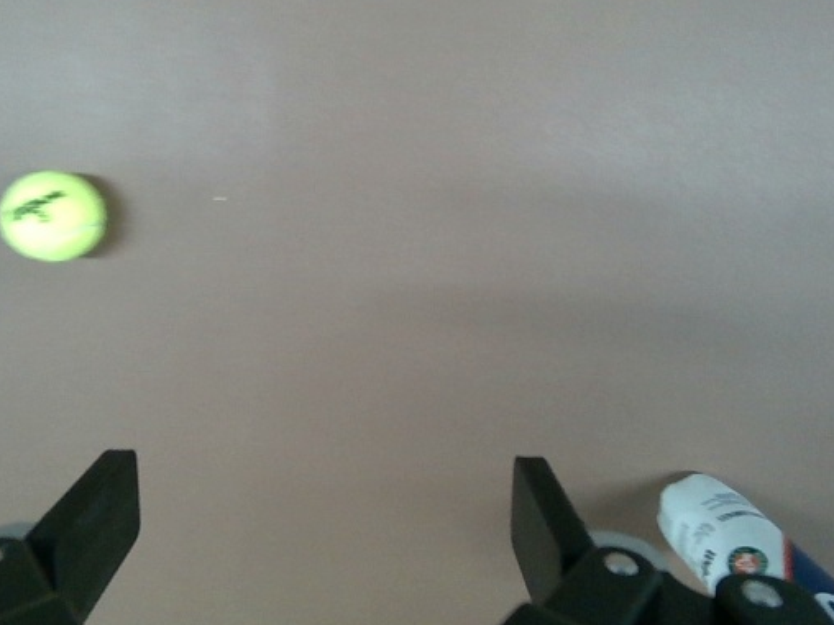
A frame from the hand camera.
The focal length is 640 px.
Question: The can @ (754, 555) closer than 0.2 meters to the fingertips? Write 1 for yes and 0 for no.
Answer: 0

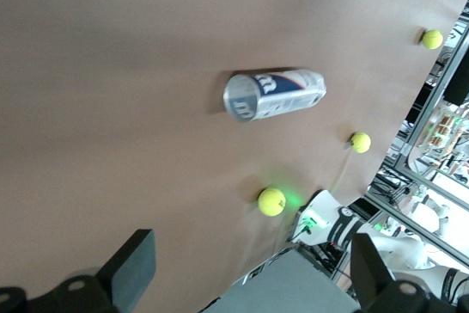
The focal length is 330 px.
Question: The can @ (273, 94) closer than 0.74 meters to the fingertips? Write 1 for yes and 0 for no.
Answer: 1

